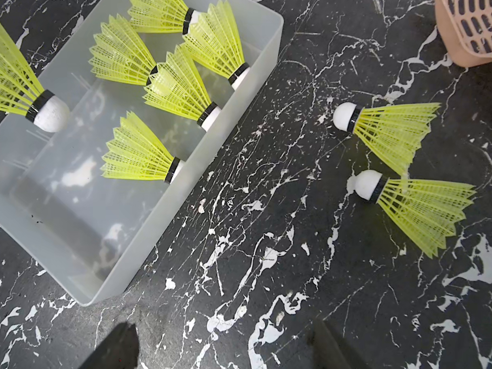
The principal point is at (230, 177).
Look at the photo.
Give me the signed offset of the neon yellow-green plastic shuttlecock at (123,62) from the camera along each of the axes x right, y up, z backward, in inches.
(-3.9, 4.3, -10.6)

